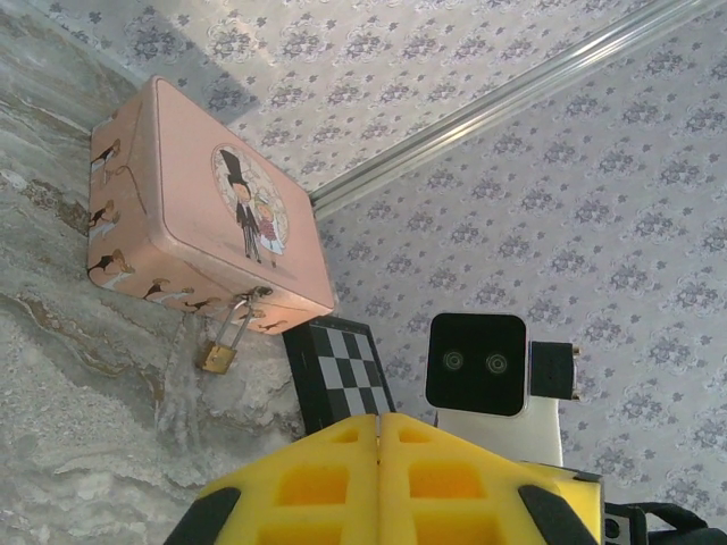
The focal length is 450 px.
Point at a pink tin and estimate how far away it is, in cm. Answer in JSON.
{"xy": [198, 224], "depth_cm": 35.4}
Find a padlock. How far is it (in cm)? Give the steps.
Pixel: (220, 354)
Endpoints: (210, 371), (259, 288)
Apparent size = √((259 - 210)² + (371 - 288)²) = 96 px
Actual size ≈ 8.8 cm
Distance = focal length × actual size / apparent size = 450 × 8.8 / 96 = 41.3 cm
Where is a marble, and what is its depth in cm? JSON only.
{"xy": [115, 428], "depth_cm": 31.3}
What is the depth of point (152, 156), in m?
0.347
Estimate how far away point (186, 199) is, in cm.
35.4
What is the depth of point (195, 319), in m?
0.431
